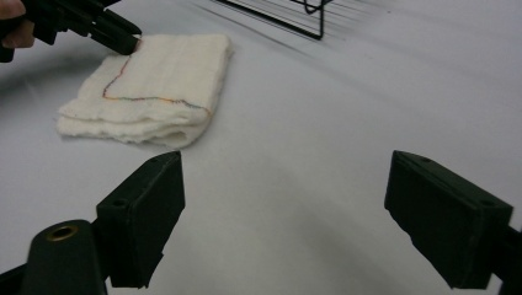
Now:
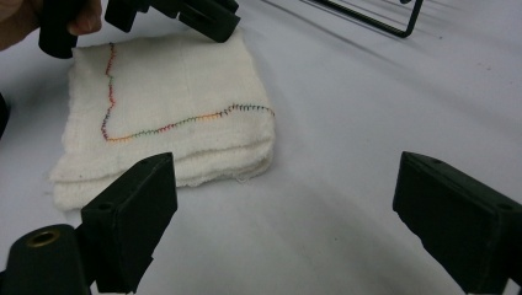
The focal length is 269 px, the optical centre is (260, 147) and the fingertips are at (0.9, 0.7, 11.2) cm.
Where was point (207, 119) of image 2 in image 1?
[163, 102]
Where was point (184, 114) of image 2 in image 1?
[152, 94]
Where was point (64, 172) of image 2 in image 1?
[68, 110]
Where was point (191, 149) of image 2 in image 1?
[143, 117]
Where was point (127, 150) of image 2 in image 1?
[109, 107]
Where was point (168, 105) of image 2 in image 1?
[147, 84]
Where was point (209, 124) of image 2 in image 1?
[162, 105]
